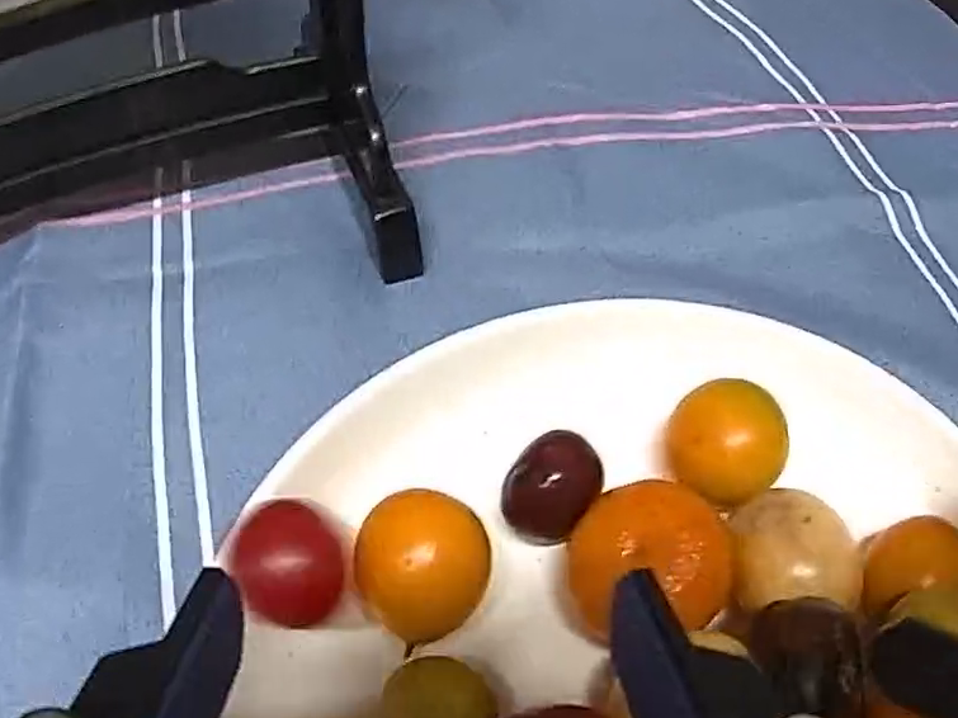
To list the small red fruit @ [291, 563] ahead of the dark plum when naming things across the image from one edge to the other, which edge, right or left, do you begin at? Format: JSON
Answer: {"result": "left"}
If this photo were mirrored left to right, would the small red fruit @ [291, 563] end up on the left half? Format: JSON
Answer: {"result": "no"}
